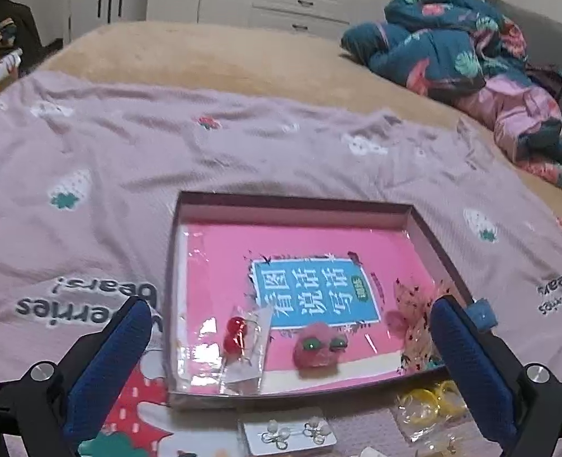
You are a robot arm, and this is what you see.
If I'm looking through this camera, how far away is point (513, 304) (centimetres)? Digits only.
37
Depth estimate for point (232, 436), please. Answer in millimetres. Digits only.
220
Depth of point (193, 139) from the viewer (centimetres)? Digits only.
49
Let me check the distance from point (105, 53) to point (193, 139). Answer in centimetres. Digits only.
66
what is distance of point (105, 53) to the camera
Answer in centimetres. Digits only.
85
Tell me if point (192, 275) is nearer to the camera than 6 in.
No
